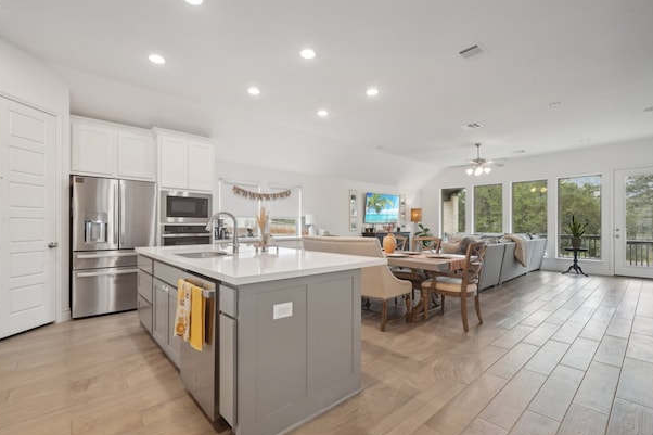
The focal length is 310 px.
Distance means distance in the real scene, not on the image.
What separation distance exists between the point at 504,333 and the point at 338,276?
2.32 meters

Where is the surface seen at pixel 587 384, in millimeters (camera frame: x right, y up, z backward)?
(1882, -1205, -2198)

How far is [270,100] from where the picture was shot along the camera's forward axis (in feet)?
14.1

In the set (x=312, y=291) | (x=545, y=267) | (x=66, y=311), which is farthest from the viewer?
(x=545, y=267)

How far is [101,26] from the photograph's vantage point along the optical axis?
270cm

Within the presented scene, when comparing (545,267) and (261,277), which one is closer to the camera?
(261,277)

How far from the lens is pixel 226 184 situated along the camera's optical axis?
593 centimetres

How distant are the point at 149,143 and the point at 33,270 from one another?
2.02 meters

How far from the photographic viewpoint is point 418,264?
3501mm

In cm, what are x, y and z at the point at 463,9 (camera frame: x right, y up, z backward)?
(105, 160, -238)

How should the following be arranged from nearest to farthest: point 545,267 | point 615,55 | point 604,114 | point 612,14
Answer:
point 612,14 → point 615,55 → point 604,114 → point 545,267

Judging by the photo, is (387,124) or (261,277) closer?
(261,277)

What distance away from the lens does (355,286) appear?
2.10m

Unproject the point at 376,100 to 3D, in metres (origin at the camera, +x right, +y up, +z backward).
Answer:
(0.69, 1.60, -4.26)

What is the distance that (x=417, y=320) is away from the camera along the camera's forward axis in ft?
12.0

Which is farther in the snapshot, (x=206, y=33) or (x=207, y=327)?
(x=206, y=33)

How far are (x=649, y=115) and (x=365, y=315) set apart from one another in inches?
214

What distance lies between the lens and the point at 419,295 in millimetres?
4806

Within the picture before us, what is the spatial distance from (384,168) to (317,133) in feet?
9.32

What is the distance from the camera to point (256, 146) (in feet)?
19.1

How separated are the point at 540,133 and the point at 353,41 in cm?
479

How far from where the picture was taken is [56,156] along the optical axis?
3.59 meters

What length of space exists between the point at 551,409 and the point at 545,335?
4.89 ft
